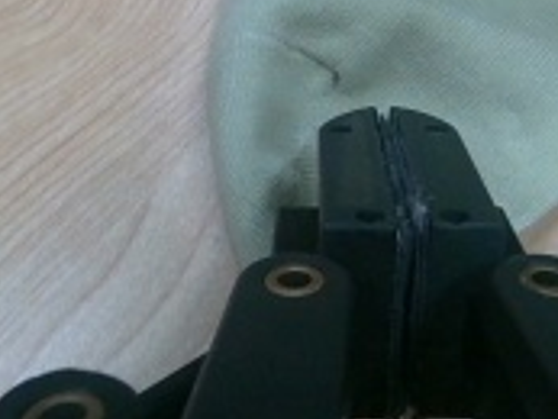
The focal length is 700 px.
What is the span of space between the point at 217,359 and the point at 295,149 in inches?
1.74

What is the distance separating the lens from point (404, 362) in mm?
78

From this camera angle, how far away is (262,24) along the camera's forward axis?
0.355 feet

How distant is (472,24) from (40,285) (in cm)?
7.9

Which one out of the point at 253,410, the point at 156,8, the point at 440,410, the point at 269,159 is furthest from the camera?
the point at 156,8

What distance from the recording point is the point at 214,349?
0.209ft

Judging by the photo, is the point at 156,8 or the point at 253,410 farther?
the point at 156,8

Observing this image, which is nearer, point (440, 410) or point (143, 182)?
point (440, 410)

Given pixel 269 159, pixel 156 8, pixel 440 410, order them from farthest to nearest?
pixel 156 8 → pixel 269 159 → pixel 440 410

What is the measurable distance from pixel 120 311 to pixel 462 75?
2.48 inches

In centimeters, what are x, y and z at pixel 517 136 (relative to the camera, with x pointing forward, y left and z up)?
(10.0, -3.5, 1.1)

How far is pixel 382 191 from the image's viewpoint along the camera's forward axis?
0.080 meters

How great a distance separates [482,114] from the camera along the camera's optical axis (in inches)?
3.99

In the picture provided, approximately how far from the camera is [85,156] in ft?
0.396

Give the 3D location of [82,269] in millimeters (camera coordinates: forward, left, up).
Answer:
(113, 31, -9)

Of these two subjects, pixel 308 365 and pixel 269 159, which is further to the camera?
pixel 269 159

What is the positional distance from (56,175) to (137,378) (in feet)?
0.122

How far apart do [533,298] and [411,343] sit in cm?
1.5

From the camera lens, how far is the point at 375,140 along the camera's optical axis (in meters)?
0.091

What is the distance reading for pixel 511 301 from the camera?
0.221 feet

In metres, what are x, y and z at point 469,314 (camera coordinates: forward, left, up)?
(0.075, -0.021, -0.011)

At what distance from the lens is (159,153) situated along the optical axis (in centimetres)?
12.0

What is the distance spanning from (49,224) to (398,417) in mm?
66
